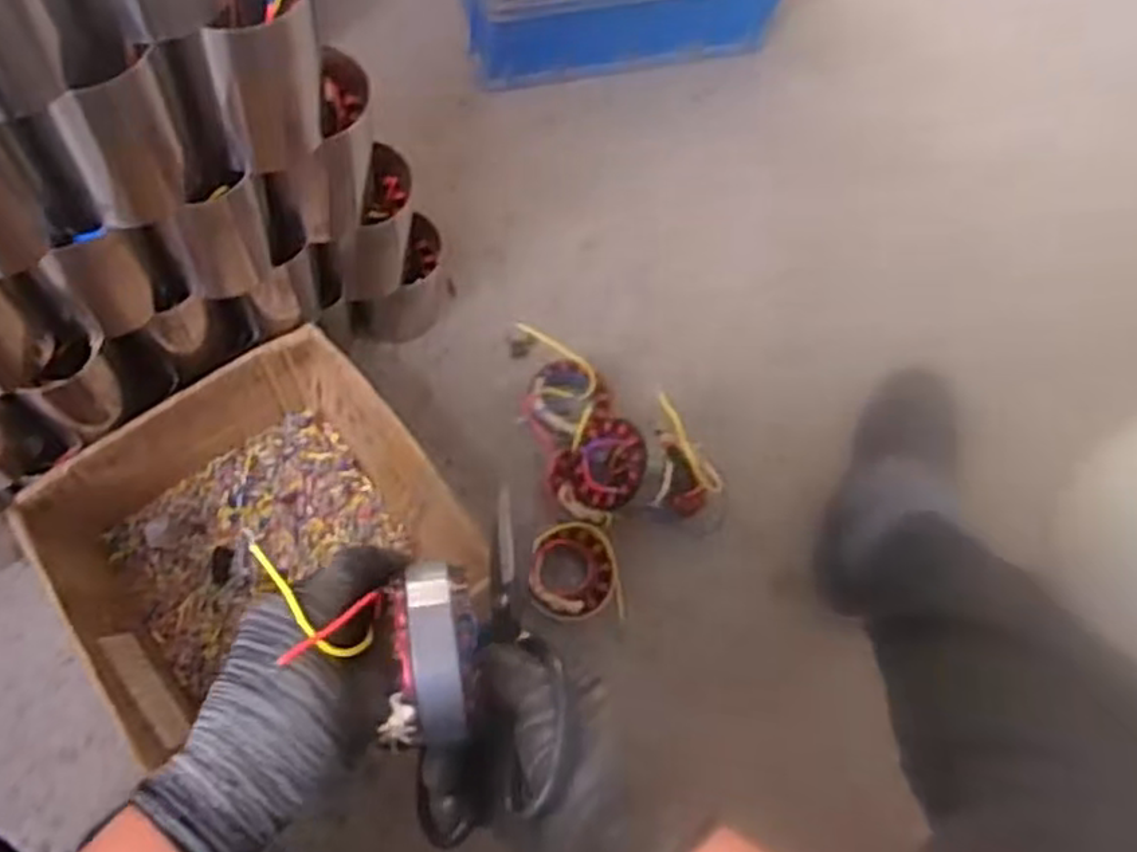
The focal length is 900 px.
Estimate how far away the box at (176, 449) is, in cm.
81.9
